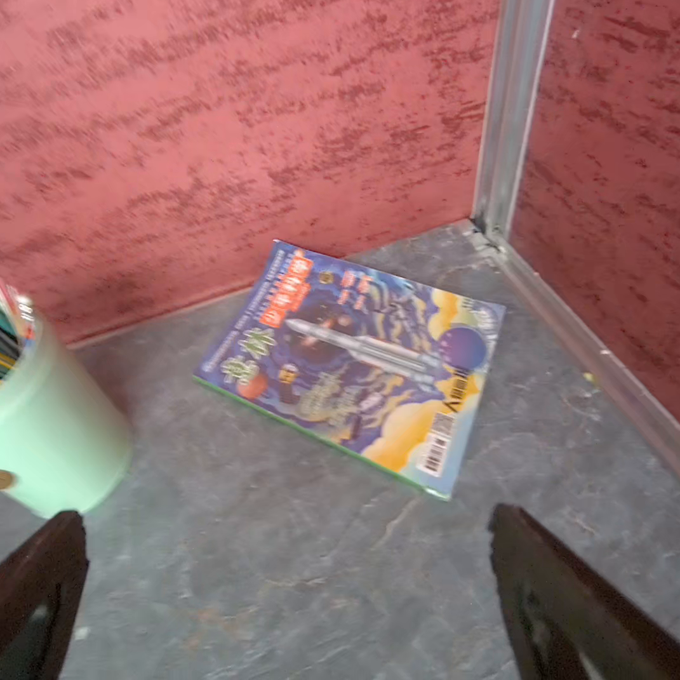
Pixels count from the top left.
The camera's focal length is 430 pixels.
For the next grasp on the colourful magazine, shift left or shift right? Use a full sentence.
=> From the hand's current position, the colourful magazine is to the right.
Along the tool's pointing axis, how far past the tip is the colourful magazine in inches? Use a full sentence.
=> Measured along the approach axis, the fingertips are short of the colourful magazine by 11.1 inches.
